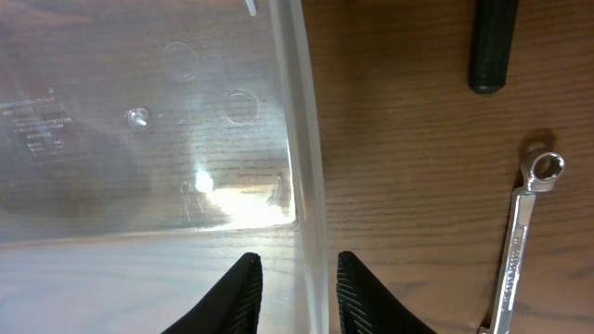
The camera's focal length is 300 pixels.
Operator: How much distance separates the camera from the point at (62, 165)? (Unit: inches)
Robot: Approx. 7.5 inches.
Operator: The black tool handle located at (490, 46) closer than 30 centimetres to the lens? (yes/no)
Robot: Yes.
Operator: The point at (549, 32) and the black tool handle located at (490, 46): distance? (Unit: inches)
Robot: Approx. 1.4 inches.
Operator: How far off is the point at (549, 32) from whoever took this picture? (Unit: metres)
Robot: Approx. 0.150 metres.
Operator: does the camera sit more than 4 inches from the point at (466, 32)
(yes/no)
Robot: Yes.
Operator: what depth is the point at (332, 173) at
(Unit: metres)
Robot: Approx. 0.185 metres.
